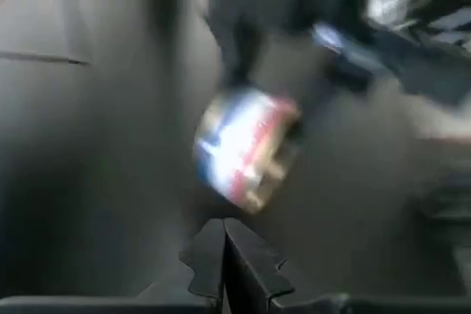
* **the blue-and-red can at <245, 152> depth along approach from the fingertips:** 0.11 m.
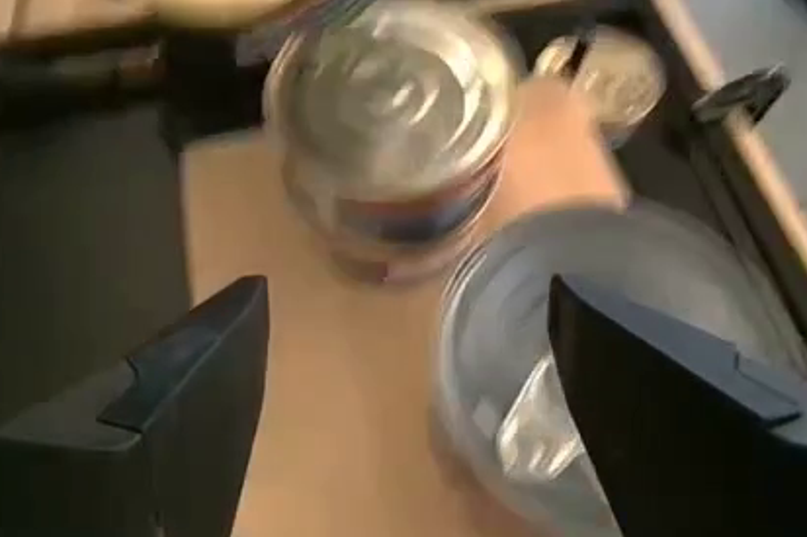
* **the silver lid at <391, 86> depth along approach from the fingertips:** 0.12 m.
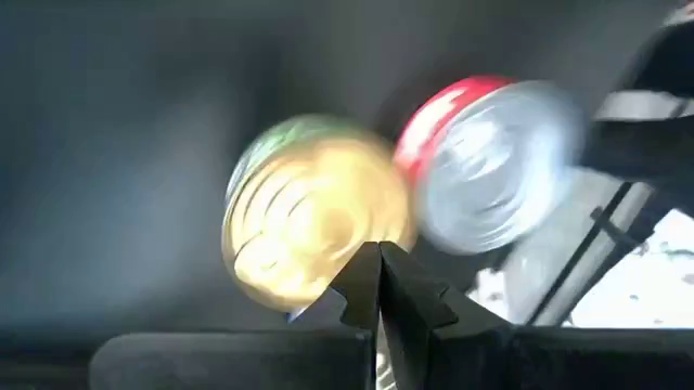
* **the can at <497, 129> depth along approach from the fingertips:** 0.08 m.
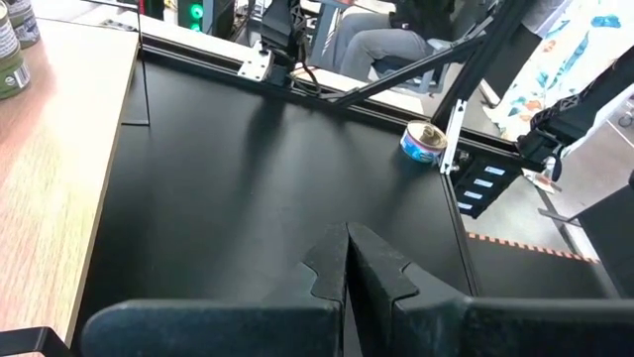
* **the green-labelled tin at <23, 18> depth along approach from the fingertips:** 0.26 m.
